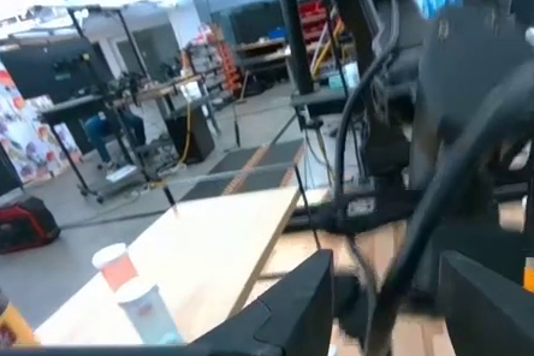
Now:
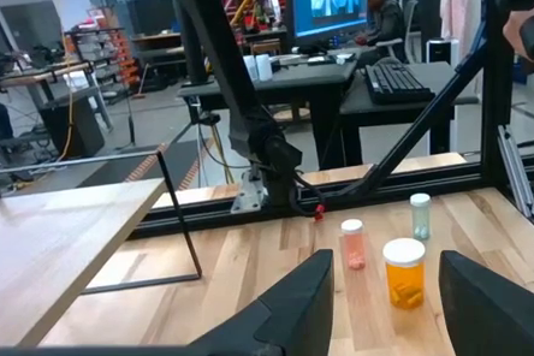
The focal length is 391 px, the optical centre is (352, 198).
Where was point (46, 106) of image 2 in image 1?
[170, 116]
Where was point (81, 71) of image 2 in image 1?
[195, 82]
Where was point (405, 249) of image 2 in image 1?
hidden
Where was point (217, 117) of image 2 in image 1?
[320, 122]
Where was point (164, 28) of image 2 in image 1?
[260, 35]
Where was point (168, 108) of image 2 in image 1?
[266, 111]
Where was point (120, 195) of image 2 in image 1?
[268, 202]
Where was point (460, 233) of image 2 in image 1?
out of view
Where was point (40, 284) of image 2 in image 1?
[230, 276]
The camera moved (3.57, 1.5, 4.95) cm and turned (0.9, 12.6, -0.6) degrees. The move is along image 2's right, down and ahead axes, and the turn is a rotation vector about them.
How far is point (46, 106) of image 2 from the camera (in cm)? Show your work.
In image 1: (170, 116)
Lens distortion: small
With the camera's turn undone = (170, 116) rotated by (-0.9, -12.6, 0.6) degrees = (53, 109)
Shift in x = 53 - 46 = 7 px, too small to triangulate
Depth ~ 333.5 cm
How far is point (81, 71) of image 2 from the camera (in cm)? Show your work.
In image 1: (195, 82)
Lens distortion: small
With the camera's turn undone = (195, 82) rotated by (-0.9, -12.6, 0.6) degrees = (86, 72)
Shift in x = 86 - 81 = 5 px, too small to triangulate
Depth ~ 385.1 cm
